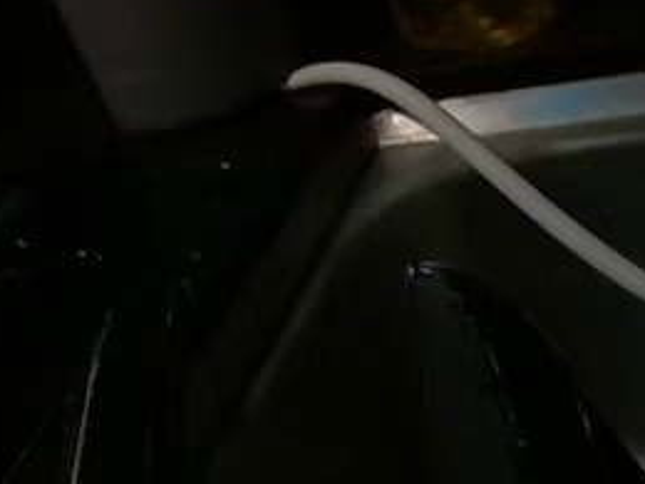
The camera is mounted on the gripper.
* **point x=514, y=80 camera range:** 43.2 cm.
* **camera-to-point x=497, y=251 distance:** 42.2 cm.
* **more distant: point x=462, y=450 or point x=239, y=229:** Point x=239, y=229.
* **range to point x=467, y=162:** 42.5 cm.
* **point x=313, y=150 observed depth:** 42.7 cm.
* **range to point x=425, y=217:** 41.9 cm.
